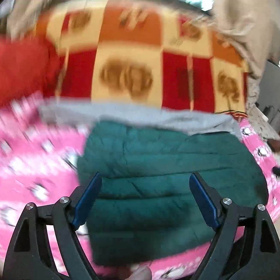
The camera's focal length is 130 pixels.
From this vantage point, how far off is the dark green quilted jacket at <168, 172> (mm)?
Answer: 204mm.
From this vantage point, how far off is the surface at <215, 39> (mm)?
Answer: 467mm.
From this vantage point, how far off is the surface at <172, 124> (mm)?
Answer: 448mm.
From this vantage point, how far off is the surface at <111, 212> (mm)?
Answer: 151mm.
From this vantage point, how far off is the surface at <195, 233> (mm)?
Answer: 141mm.
